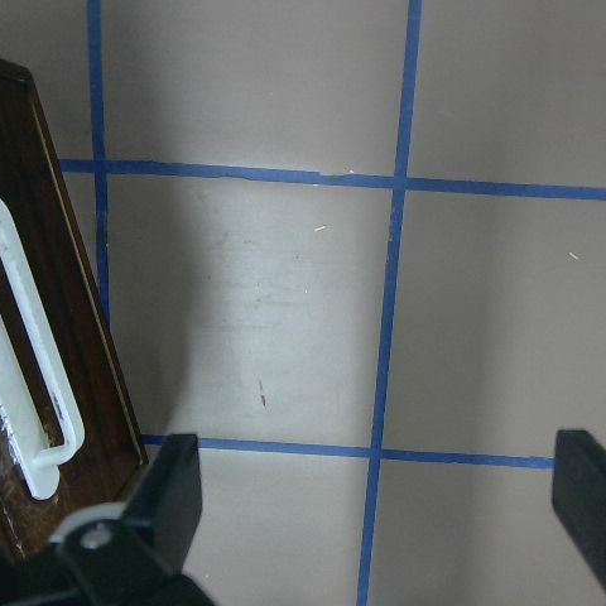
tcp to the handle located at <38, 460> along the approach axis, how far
Still 166mm.
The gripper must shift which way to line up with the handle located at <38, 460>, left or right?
Going by the photo, left.
